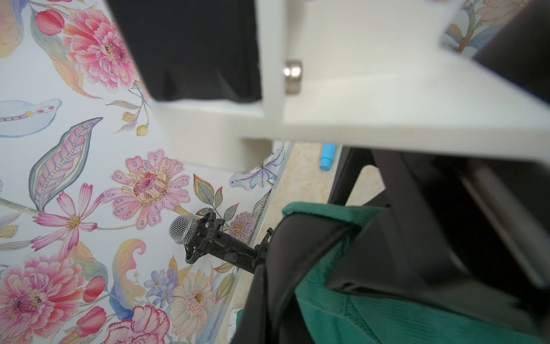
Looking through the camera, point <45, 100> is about 12.3 inches away.
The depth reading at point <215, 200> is 19.6 inches.
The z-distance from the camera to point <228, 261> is 12.7 inches.
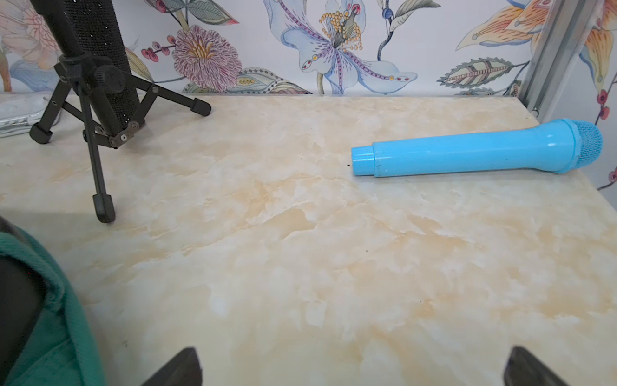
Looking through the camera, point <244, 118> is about 15.2 inches away.
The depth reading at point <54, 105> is 13.2 inches.
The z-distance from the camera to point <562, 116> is 14.8 inches.
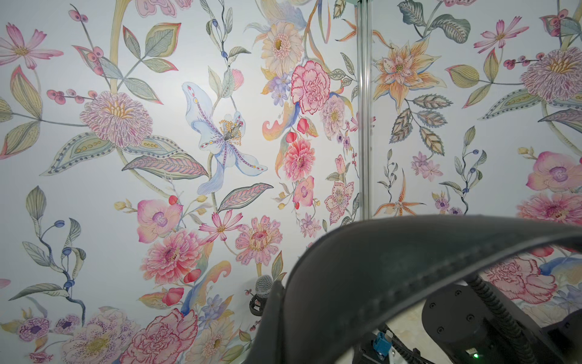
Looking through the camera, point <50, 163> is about 13.2 inches away.
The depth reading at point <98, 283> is 15.2 inches.
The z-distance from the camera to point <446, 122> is 23.5 inches.
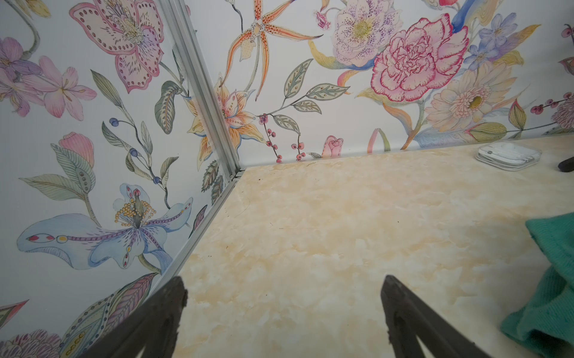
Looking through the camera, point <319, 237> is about 11.3 inches away.
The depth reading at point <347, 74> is 16.1 inches.
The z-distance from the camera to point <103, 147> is 11.1 inches.
